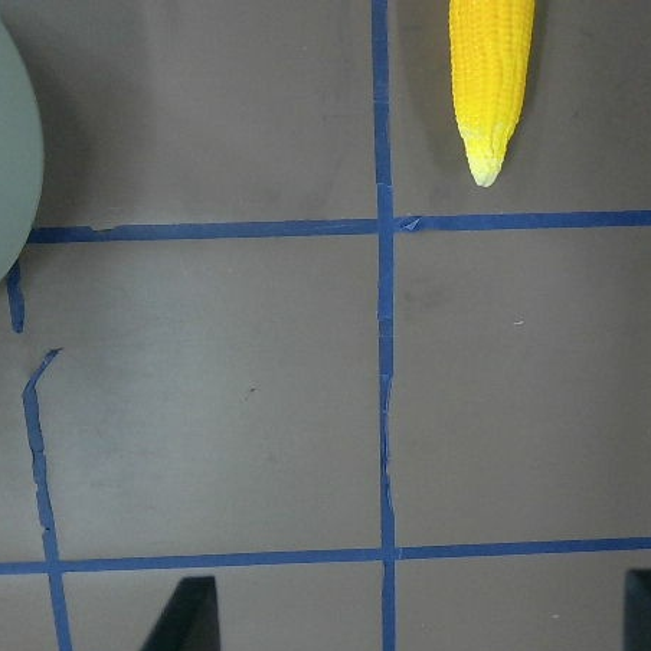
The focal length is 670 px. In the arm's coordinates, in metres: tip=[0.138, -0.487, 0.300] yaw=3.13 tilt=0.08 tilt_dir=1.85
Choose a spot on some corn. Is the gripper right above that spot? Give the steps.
Corn: pixel (490, 29)
Spot straight below the gripper: (376, 356)
Offset right in the image ≈ 0.064 m
Offset up in the image ≈ 0.194 m
Image right, in the arm's axes = (cos(yaw), sin(yaw)) = (cos(3.13), sin(3.13)) = (-1.000, 0.012)
Image up, in the arm's axes = (-sin(yaw), cos(yaw)) = (-0.012, -1.000)
Move = offset right × image right + offset up × image up = 0.064 × (-1.000, 0.012) + 0.194 × (-0.012, -1.000) = (-0.066, -0.193) m
Target = tip + move = (0.138, -0.487) + (-0.066, -0.193) = (0.072, -0.680) m
Distance to move = √((-0.066)² + (-0.193)²) = 0.204 m
Lined up (within 0.02 m)? 0.204 ≥ 0.02, so no
